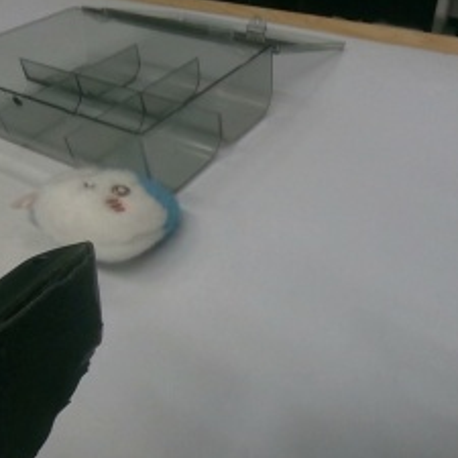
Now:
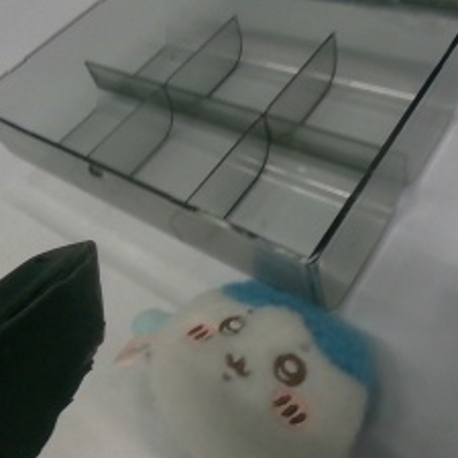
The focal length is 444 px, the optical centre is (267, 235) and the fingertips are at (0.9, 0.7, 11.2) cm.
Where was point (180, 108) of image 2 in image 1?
[87, 94]
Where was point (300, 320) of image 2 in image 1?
[133, 175]
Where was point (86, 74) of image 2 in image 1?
[19, 67]
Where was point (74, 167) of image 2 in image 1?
[1, 106]
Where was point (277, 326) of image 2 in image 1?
[118, 175]
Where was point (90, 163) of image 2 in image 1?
[15, 94]
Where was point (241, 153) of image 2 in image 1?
[123, 116]
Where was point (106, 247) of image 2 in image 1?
[14, 169]
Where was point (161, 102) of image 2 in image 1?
[73, 89]
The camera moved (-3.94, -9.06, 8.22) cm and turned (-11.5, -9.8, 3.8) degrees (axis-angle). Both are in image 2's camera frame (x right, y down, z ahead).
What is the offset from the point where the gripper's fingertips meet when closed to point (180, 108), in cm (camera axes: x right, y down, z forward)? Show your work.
Match in image 1: (87, 94)
Lens distortion: small
With the camera's turn undone = (87, 94) rotated by (11.5, 9.8, -3.8) degrees = (148, 10)
Parallax in y = 10 - 108 = -98 px
Pixels from centre = 10 - 235 = -225 px
Depth = (focal length × move down - pixels from centre × move ahead) / parallax = (444 × (-9.06) - (-225) × 8.22) / (-98) = (-4022.64 - (-1849.5)) / (-98) = -2173.14 / (-98) = 22.2 cm
Right of the camera = (x - centre x) × depth / focal length = (180 - 267) × 22.2 / 444 = -4.3 cm
Down from the camera = (y - centre y) × depth / focal length = (108 - 235) × 22.2 / 444 = -6.4 cm
Offset = (right, down, depth) - fingertips = (-4.3, -6.4, 22.2) - (0.9, 0.7, 11.2) = (-5.2, -7.1, 11.0) cm
Is that point where the fingertips would close? no
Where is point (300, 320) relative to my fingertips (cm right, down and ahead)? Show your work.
Match in image 1: (133, 175)
Lens distortion: small
With the camera's turn undone = (133, 175) rotated by (11.5, 9.8, -3.8) degrees = (202, 91)
Parallax in y = 91 - 320 = -229 px
Pixels from centre = 91 - 235 = -144 px
Depth = (focal length × move down - pixels from centre × move ahead) / parallax = (444 × (-9.06) - (-144) × 8.22) / (-229) = (-4022.64 - (-1183.68)) / (-229) = -2838.96 / (-229) = 12.4 cm
Right of the camera = (x - centre x) × depth / focal length = (300 - 267) × 12.4 / 444 = 0.9 cm
Down from the camera = (y - centre y) × depth / focal length = (320 - 235) × 12.4 / 444 = 2.4 cm
Offset = (right, down, depth) - fingertips = (0.9, 2.4, 12.4) - (0.9, 0.7, 11.2) = (0.0, 1.7, 1.2) cm
Is that point where the fingertips would close? no
